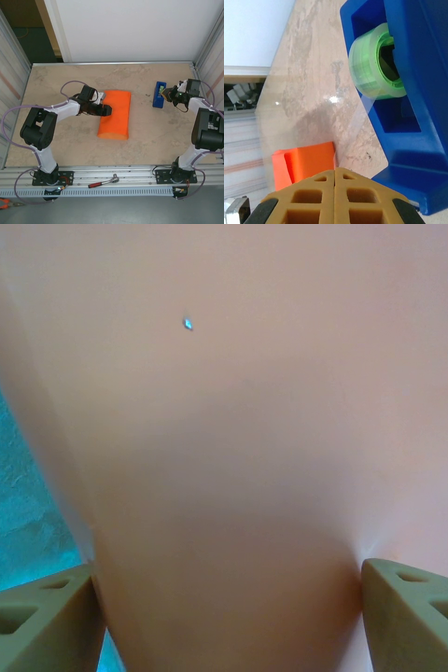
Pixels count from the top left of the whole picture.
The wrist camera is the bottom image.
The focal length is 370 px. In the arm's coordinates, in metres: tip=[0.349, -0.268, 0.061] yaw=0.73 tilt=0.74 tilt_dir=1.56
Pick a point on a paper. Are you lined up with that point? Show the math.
Paper: at (240, 439)
Going straight down, the gripper lands at: (230, 578)
Gap right in the picture ≈ -0.003 m
Gap up in the picture ≈ 0.035 m
Picture right, in the arm's axes = (cos(yaw), sin(yaw)) = (cos(0.73), sin(0.73)) = (0.745, 0.667)
Picture up, in the arm's axes = (-sin(yaw), cos(yaw)) = (-0.667, 0.745)
Move = gap right × picture right + gap up × picture up = -0.003 × (0.745, 0.667) + 0.035 × (-0.667, 0.745) = (-0.026, 0.024) m
New position = tip + move = (0.349, -0.268) + (-0.026, 0.024) = (0.323, -0.244) m
Distance to move = √((-0.026)² + 0.024²) = 0.035 m
Lined up (within 0.02 m)? 0.035 ≥ 0.02, so no
